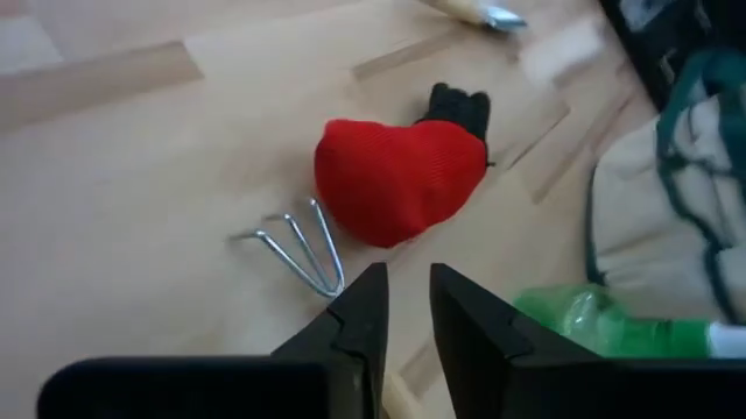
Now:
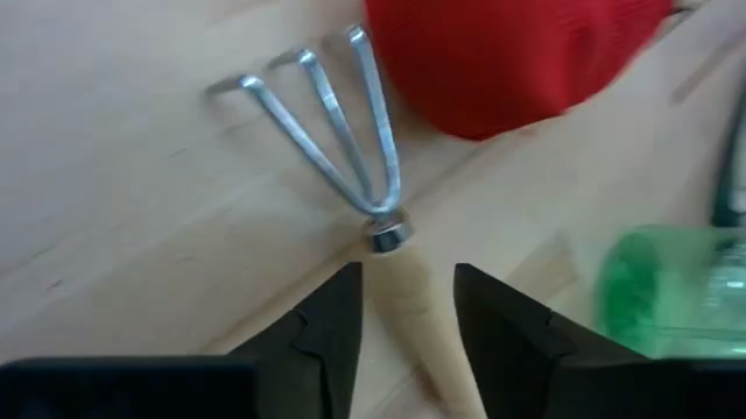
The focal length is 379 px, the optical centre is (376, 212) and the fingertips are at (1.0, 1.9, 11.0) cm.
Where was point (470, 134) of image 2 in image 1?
[382, 245]
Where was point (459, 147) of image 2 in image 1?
[380, 252]
